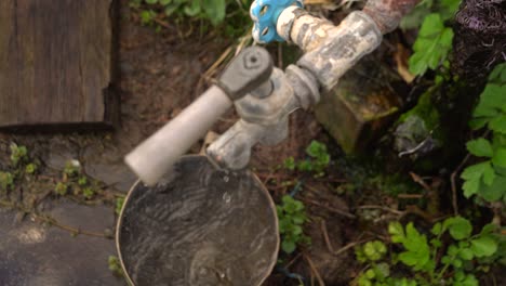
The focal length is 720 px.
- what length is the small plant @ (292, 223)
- Approx. 6.8 cm
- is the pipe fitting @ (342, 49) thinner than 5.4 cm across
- Yes
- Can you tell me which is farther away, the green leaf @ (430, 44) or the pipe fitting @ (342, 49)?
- The green leaf
